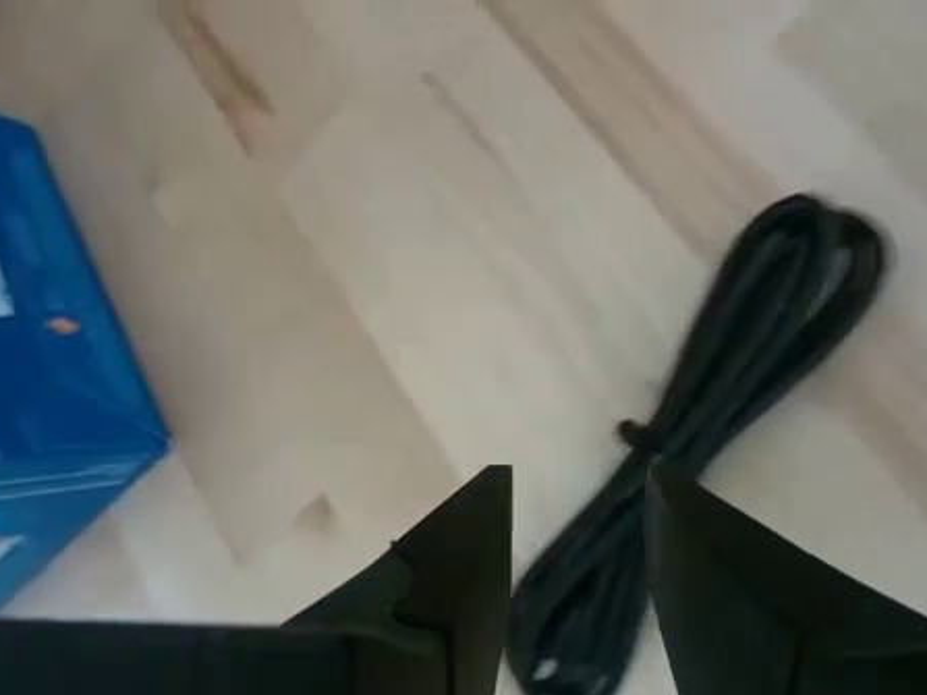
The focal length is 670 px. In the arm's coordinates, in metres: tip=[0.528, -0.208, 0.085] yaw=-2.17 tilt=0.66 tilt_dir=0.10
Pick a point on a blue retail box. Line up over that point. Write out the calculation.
Blue retail box: at (11, 426)
Spot straight below the gripper: (691, 490)
Gap right in the picture ≈ -0.199 m
Gap up in the picture ≈ 0.020 m
Picture right, in the arm's axes = (cos(yaw), sin(yaw)) = (cos(-2.17), sin(-2.17)) = (-0.564, -0.826)
Picture up, in the arm's axes = (-sin(yaw), cos(yaw)) = (0.826, -0.564)
Move = gap right × picture right + gap up × picture up = -0.199 × (-0.564, -0.826) + 0.020 × (0.826, -0.564) = (0.129, 0.153) m
Goal = tip + move = (0.528, -0.208) + (0.129, 0.153) = (0.657, -0.055) m
Distance to move = √(0.129² + 0.153²) = 0.200 m
Lined up already (within 0.02 m)? 0.200 ≥ 0.02, so no
